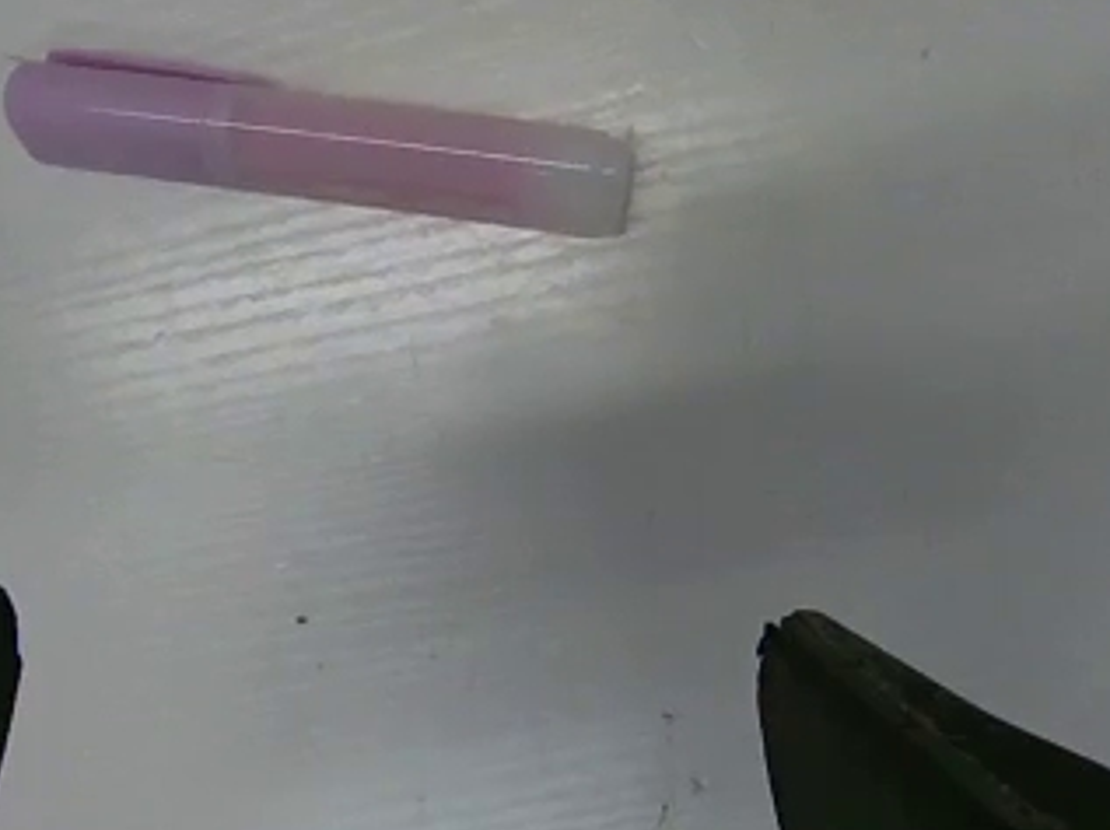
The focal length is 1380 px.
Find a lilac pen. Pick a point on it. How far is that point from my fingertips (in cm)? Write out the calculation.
Where the fingertips would meet: at (377, 629), depth ≈ 14.9 cm
Lilac pen: at (120, 113), depth ≈ 25.6 cm
Ahead = object depth - fingertip depth = 25.6 - 14.9 = 10.7 cm
Right of the fingertips ≈ -5.2 cm
Down from the fingertips ≈ -8.4 cm
Straight-line distance = √(ahead² + right² + down²) = √(10.7² + (-5.2)² + (-8.4)²) = 14.6 cm
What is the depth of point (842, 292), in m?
0.254
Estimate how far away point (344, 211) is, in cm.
26.9
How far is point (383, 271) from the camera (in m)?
0.269
